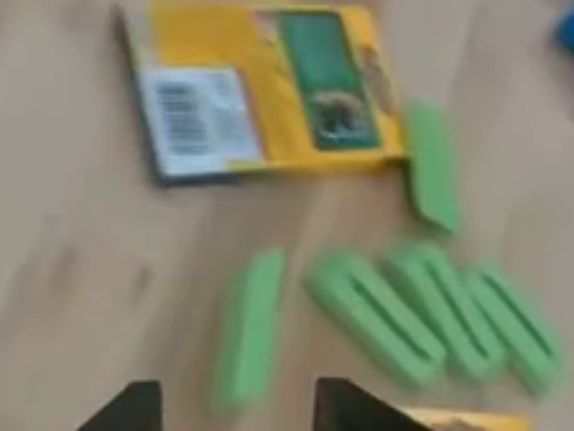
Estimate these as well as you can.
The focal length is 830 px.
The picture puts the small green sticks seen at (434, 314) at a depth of 323 mm.
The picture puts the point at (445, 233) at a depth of 355 mm.
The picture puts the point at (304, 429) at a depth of 288 mm.
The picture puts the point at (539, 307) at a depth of 367 mm.
